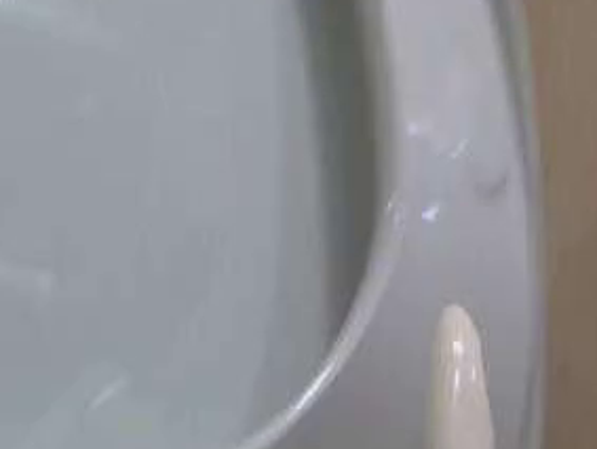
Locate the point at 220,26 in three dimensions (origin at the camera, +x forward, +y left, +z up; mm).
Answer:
(318, 32, 64)

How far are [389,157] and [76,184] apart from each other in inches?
4.69

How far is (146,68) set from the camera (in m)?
0.298

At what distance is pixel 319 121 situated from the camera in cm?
32.6

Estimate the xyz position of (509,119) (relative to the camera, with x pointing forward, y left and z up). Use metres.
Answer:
(0.323, -0.101, 0.039)

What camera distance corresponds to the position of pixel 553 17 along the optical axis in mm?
737

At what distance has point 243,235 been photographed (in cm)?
30.6

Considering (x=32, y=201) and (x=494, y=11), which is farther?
(x=494, y=11)

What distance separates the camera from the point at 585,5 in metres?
0.702

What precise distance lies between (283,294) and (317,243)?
0.023 m

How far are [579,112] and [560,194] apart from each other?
0.066 m

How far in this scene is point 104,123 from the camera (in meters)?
0.285

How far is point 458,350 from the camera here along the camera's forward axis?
190 millimetres

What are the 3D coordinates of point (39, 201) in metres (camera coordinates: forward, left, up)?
(0.267, 0.091, 0.005)

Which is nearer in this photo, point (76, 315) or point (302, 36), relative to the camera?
point (76, 315)

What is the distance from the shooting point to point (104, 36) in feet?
0.958

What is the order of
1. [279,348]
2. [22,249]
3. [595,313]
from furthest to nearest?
[595,313], [279,348], [22,249]

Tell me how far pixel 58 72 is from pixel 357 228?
0.413ft

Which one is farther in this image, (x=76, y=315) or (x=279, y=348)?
(x=279, y=348)

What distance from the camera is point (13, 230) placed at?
26.1cm

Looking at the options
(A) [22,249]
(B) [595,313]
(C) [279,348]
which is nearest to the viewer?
(A) [22,249]

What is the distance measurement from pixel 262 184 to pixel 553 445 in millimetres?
443

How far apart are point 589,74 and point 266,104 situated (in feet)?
1.576
